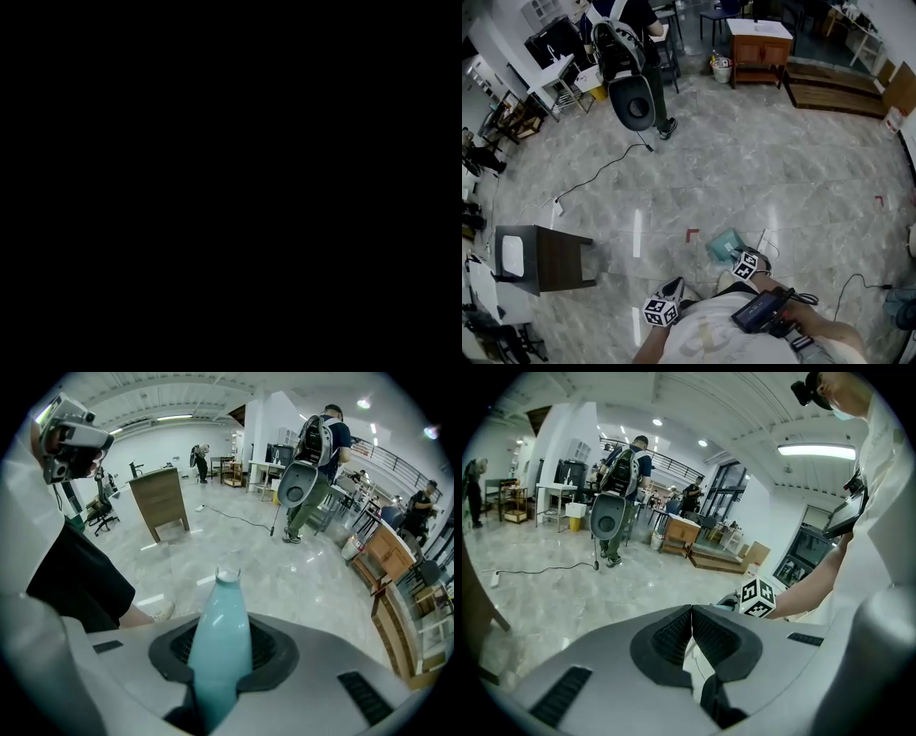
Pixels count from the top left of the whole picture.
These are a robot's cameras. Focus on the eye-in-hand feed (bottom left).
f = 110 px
The point at (202, 517) further away than the point at (178, 553)? Write 1 for yes and 0 for no.
1
Can you tell how far the point at (298, 611) is from the camera?
70.8 centimeters.
Between the point at (283, 616) and the point at (126, 560), which is further from where the shot was taken?
The point at (126, 560).
In this picture, how far from the camera is the point at (203, 533)?
129.3 centimeters.
In the actual world, the point at (298, 611) is how far from the point at (203, 533)?
126.3 centimeters.
Determine whether the point at (319, 556) is located at a distance greater than 190 centimeters from the camera. Write 1 for yes and 0 for no.
0
What's the straight distance from the point at (319, 556) over to the point at (178, 553)?
167.5 centimeters.
How far is the point at (126, 560) to the point at (202, 517)?
117.3 centimeters.
